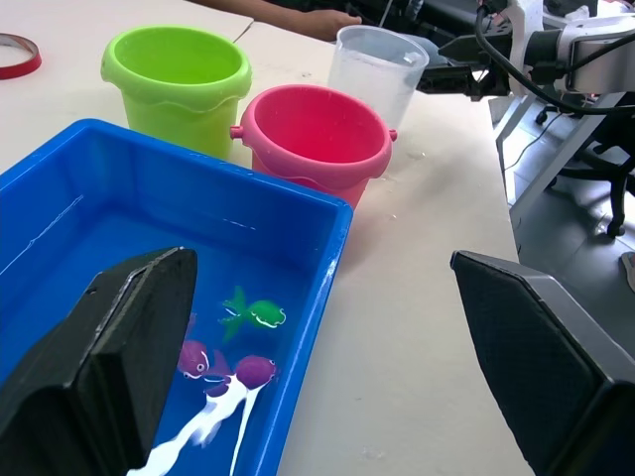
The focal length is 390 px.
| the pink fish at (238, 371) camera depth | 22 cm. |
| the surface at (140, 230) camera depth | 28 cm. |
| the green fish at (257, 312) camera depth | 24 cm. |
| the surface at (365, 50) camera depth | 40 cm. |
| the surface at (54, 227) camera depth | 24 cm. |
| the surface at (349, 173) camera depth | 26 cm. |
